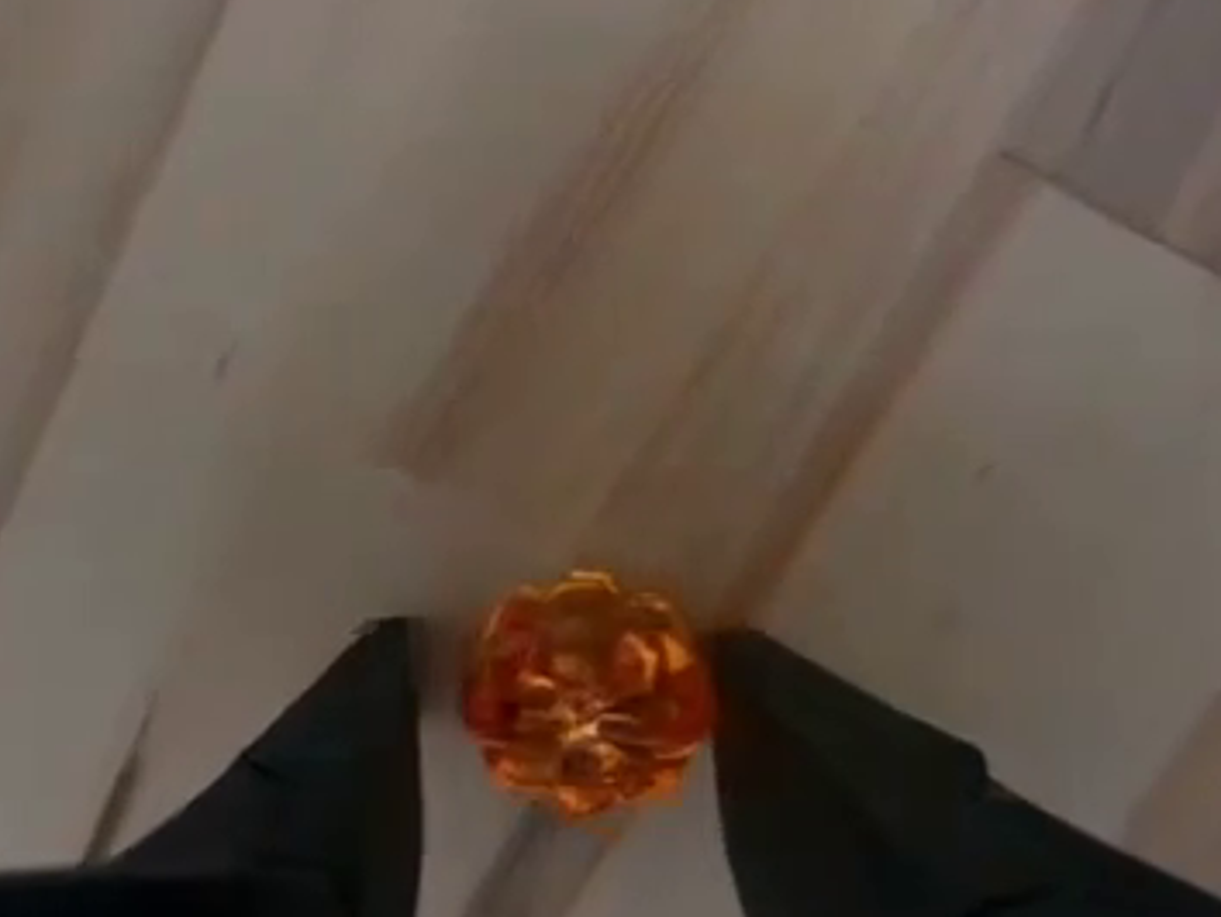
Edge to edge, how wide is the orange bead? Use cm.

2.1 centimeters.

What distance separates the table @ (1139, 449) from the camera?
A) 4.9 centimeters B) 18.1 centimeters C) 9.4 centimeters

C)

